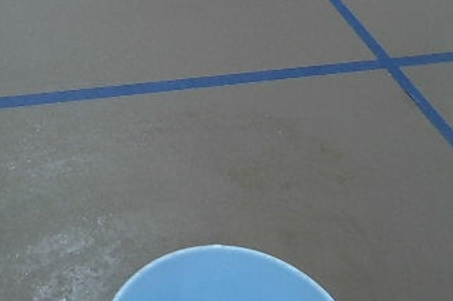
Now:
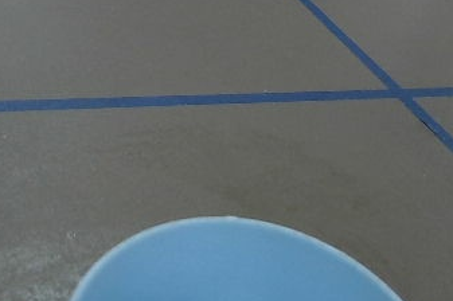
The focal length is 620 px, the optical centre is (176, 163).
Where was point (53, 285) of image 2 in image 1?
[89, 266]
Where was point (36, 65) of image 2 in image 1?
[59, 54]
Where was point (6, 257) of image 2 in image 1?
[50, 243]
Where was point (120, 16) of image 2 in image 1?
out of view
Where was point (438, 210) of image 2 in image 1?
[413, 181]
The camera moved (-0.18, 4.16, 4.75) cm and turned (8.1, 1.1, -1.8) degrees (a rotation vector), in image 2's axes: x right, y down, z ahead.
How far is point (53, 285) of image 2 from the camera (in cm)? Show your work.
Match in image 1: (89, 266)
Lens distortion: small
Corrected for the turn = (89, 266) rotated by (-8.1, -1.1, 1.8) degrees = (69, 356)
Parallax in y = 356 - 285 = 71 px
Pixels from centre = 356 - 163 = 193 px
Depth = (focal length × move down - pixels from centre × move ahead) / parallax = (620 × 4.16 - 193 × 4.75) / 71 = (2579.2 - 916.75) / 71 = 1662.45 / 71 = 23.4 cm
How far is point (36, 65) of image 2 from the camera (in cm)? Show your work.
Match in image 1: (59, 54)
Lens distortion: small
Corrected for the turn = (59, 54) rotated by (-8.1, -1.1, 1.8) degrees = (51, 139)
Parallax in y = 139 - 65 = 74 px
Pixels from centre = 139 - 163 = -24 px
Depth = (focal length × move down - pixels from centre × move ahead) / parallax = (620 × 4.16 - (-24) × 4.75) / 74 = (2579.2 - (-114)) / 74 = 2693.2 / 74 = 36.4 cm
